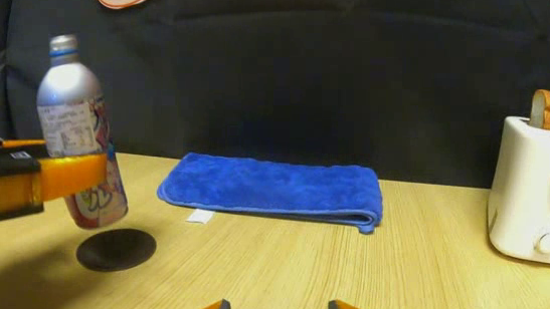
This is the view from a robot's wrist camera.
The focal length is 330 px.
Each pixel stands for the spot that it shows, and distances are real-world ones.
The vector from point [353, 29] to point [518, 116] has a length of 32.1cm.
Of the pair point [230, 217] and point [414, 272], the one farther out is point [230, 217].
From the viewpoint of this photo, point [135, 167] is 63.9cm away.
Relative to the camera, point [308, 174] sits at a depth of 53.8cm.
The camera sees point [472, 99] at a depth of 44.0cm.
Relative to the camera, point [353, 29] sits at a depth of 46.9cm.
